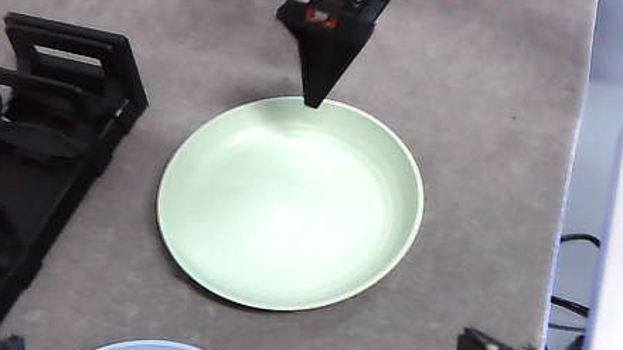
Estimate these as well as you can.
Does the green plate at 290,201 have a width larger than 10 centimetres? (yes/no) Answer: Yes
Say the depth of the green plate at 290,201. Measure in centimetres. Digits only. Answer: 51.2
